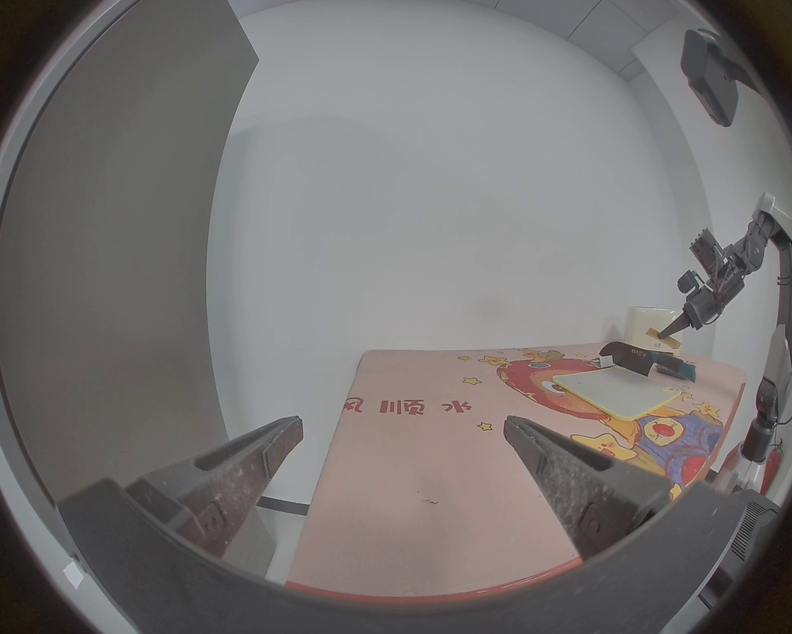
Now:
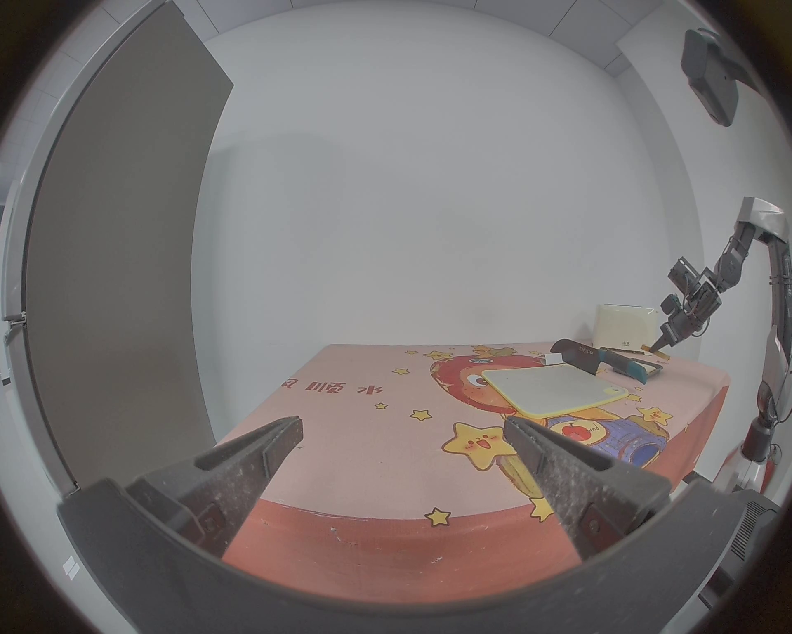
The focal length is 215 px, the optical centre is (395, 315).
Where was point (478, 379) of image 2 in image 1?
[553, 385]
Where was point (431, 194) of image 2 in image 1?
[477, 189]
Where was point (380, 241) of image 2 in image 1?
[426, 236]
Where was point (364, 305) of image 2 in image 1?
[408, 306]
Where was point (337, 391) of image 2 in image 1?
[420, 411]
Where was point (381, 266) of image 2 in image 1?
[427, 263]
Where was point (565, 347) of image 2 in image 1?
[613, 350]
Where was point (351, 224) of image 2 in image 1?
[394, 216]
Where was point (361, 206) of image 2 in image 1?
[404, 197]
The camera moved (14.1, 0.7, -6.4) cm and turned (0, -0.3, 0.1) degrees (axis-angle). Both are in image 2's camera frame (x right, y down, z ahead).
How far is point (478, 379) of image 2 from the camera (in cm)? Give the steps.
In image 1: (553, 385)
Lens distortion: too large to triangulate
Depth ≈ 41.7 cm
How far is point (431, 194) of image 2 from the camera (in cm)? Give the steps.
In image 1: (477, 189)
Lens distortion: too large to triangulate
Depth ≈ 66.8 cm
